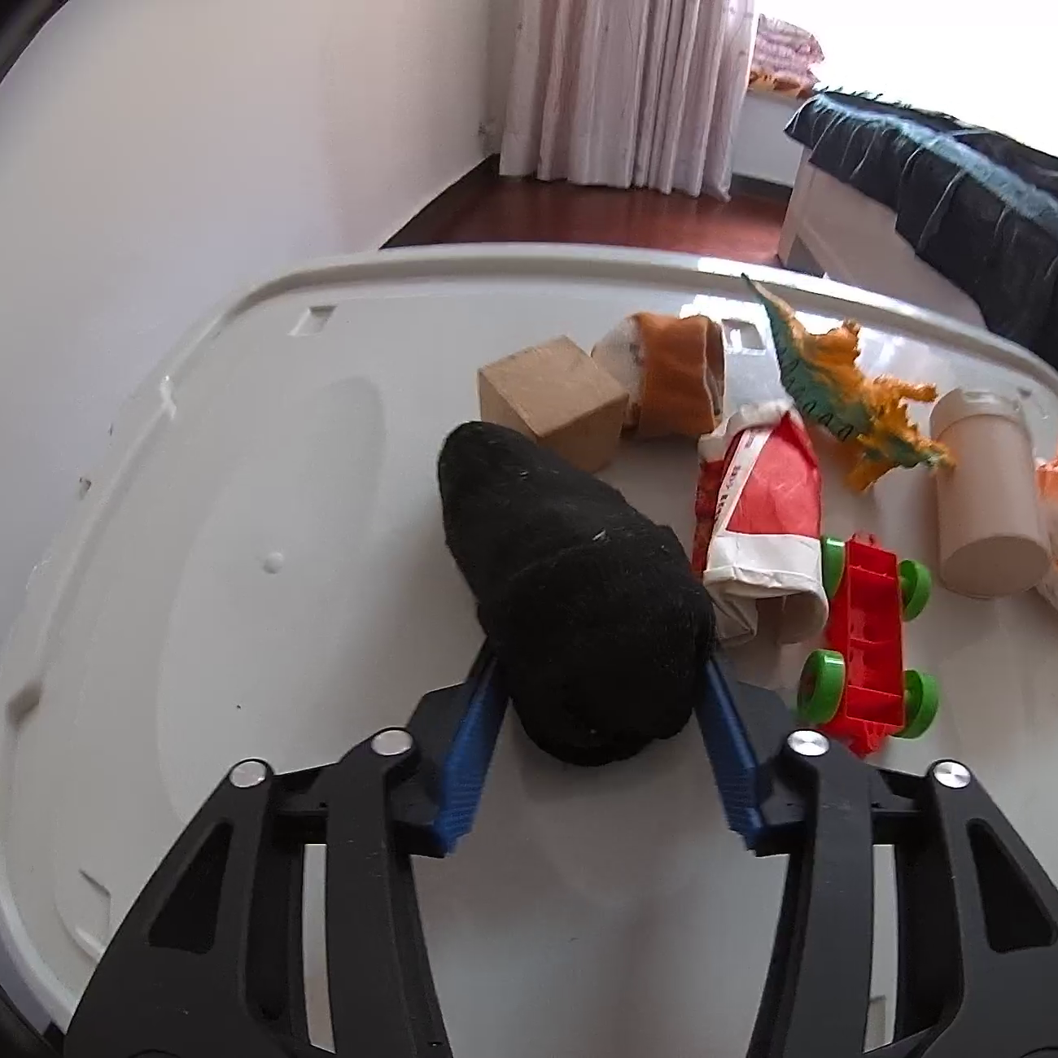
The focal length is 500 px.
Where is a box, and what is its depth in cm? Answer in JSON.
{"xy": [553, 399], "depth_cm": 14.4}
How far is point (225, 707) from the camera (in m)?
0.11
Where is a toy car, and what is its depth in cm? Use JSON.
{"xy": [869, 641], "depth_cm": 12.2}
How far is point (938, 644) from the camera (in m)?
0.14
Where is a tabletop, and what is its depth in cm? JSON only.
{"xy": [216, 504], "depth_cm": 14.8}
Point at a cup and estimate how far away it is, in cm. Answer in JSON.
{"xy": [988, 497], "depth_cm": 13.8}
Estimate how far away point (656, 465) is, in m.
0.17
